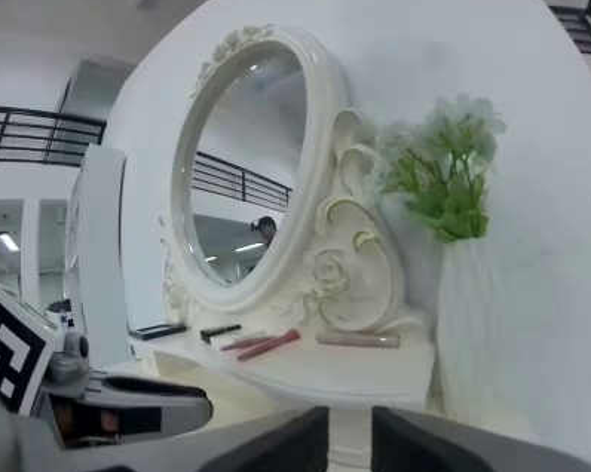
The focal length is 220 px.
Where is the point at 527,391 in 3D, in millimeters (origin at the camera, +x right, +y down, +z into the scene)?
(284, 180, 137)

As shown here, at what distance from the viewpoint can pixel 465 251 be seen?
177mm

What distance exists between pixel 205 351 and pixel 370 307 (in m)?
0.274

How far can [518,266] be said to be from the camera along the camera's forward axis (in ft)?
0.601

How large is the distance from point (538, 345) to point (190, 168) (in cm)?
85.4

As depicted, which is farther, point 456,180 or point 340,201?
point 340,201

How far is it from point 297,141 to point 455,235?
0.313m

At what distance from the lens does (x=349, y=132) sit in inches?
12.13

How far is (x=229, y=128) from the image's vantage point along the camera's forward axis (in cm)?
59.4

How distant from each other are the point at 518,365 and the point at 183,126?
0.895 meters

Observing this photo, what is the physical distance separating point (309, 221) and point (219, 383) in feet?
1.193

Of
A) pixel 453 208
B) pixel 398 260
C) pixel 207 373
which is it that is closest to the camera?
pixel 453 208

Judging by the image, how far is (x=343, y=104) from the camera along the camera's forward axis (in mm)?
337

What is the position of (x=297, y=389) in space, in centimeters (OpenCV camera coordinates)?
(-0.4, 12.9, 16.4)

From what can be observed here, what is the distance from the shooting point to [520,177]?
0.644 ft

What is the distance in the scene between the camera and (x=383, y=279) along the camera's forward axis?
0.823ft

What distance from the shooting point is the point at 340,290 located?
274mm

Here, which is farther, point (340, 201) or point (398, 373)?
point (340, 201)

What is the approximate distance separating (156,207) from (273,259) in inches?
21.52

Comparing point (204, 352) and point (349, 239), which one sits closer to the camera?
point (349, 239)

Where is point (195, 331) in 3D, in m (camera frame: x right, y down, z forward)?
(-0.260, 0.225, 0.526)

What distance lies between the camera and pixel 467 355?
0.154 m

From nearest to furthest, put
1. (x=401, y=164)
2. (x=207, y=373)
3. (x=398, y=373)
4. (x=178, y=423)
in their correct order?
1. (x=178, y=423)
2. (x=398, y=373)
3. (x=401, y=164)
4. (x=207, y=373)
